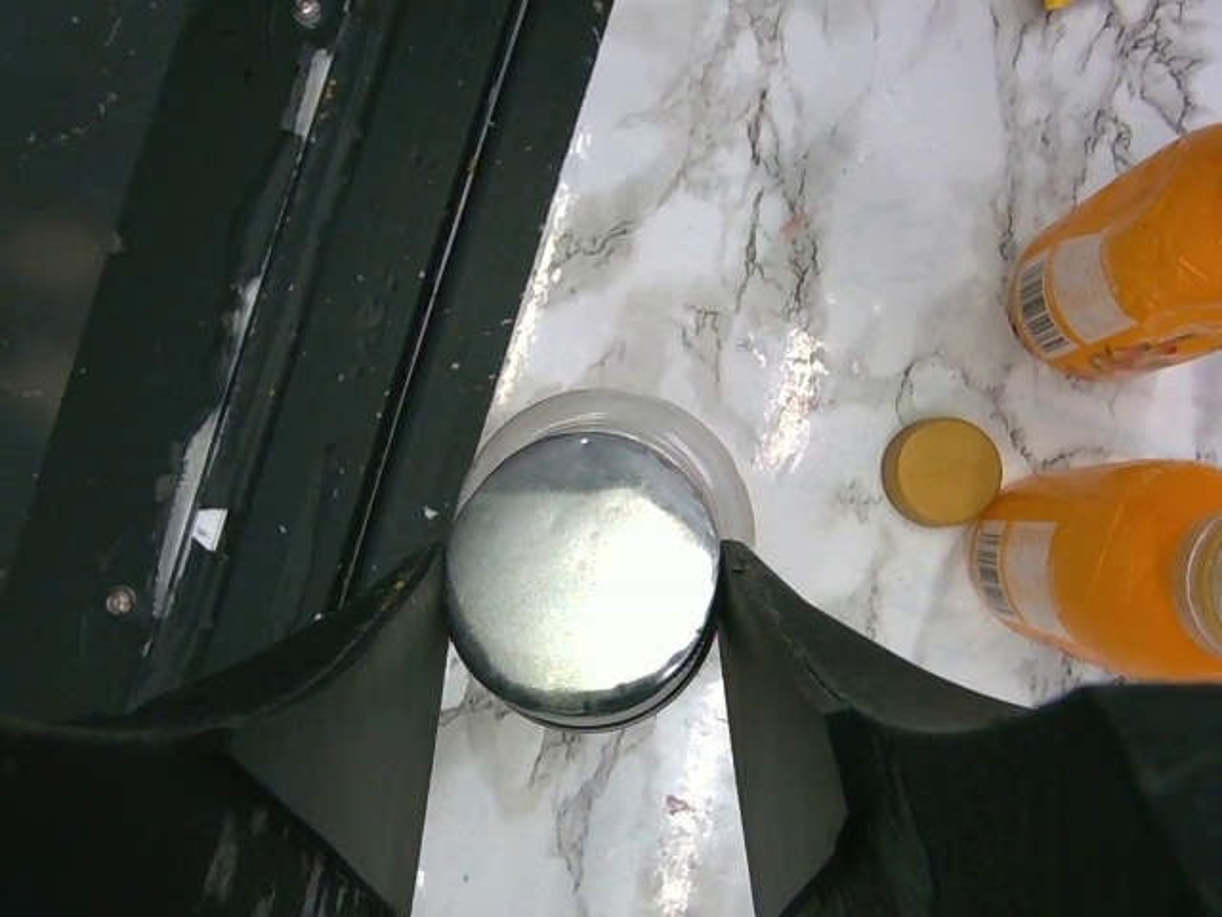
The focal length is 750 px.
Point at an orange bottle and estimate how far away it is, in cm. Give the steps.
Location: (1096, 562)
Opposite edges: (1095, 469), (1095, 661)
Span in pixels = 661 − 469 = 192 px
Physical span ≈ 5.6 cm
Depth = focal length × physical span / span in pixels = 750 × 5.6 / 192 = 21.9 cm
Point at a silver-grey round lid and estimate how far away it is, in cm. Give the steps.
Location: (583, 545)
Opposite edges: (582, 434), (582, 726)
Span in pixels = 726 − 434 = 292 px
Physical span ≈ 5.1 cm
Depth = focal length × physical span / span in pixels = 750 × 5.1 / 292 = 13.1 cm
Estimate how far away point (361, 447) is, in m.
0.288
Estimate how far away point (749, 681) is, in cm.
11.3
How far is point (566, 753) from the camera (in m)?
0.277
